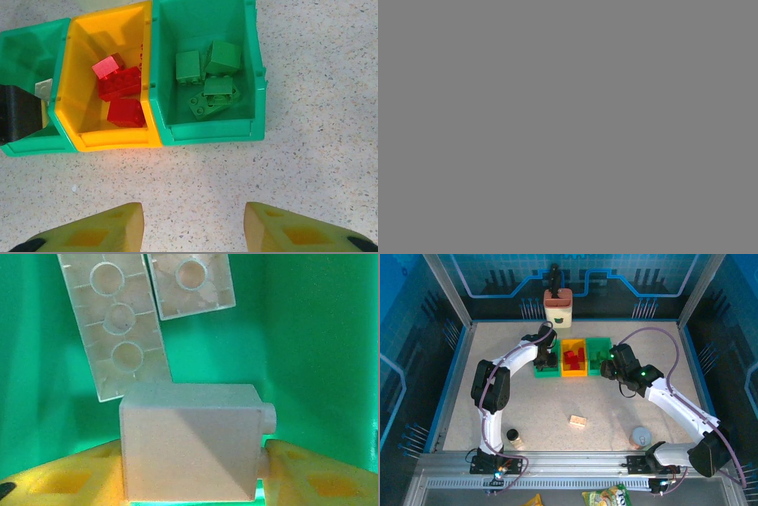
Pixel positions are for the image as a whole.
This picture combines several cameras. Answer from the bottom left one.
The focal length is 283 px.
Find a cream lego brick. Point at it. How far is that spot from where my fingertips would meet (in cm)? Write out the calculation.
Where the fingertips would meet: at (198, 455), depth ≈ 9.3 cm
Cream lego brick: at (190, 443), depth ≈ 7.7 cm
Forward = object depth − fingertip depth = 7.7 − 9.3 = -1.6 cm
Right of the fingertips ≈ -0.2 cm
Down from the fingertips ≈ -0.9 cm
Total distance = √(forward² + right² + down²) = √((-1.6)² + (-0.2)² + (-0.9)²) = 1.8 cm
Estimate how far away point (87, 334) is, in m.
0.113
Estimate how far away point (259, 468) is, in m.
0.084
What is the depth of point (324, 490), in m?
0.068
